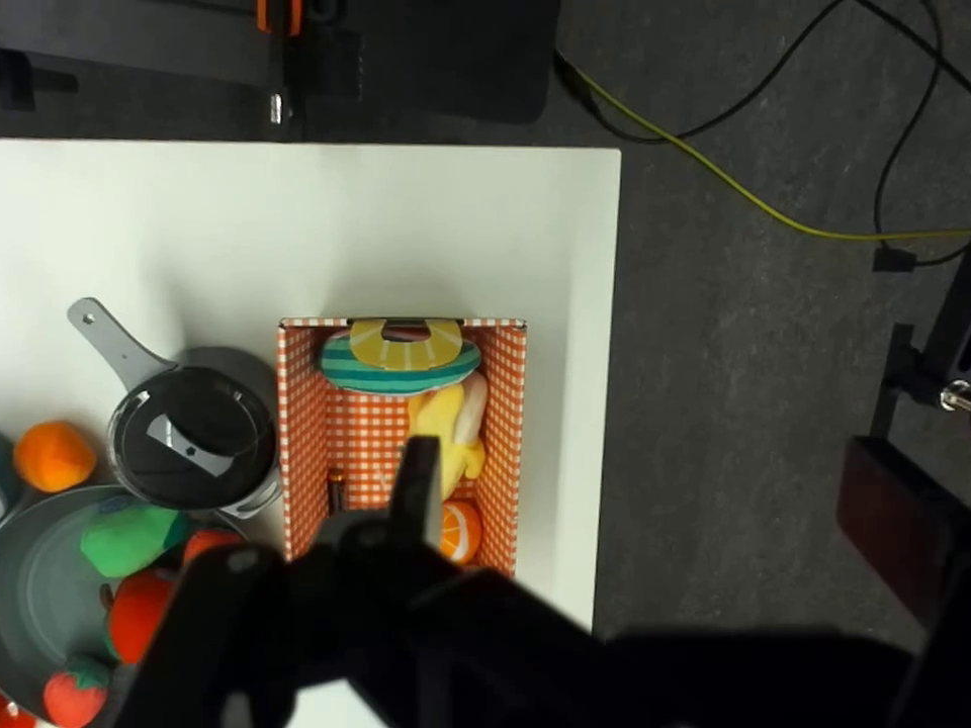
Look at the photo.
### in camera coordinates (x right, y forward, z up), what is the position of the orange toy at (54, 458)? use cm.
(-34.4, 57.8, -7.2)

